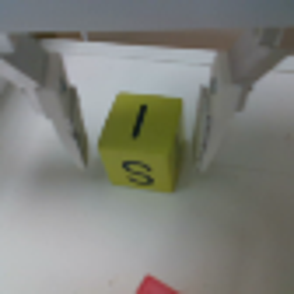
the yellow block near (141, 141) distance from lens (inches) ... 6.5
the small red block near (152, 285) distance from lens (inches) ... 5.1
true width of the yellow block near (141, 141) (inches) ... 1.4
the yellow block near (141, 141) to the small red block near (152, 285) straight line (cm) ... 6.3
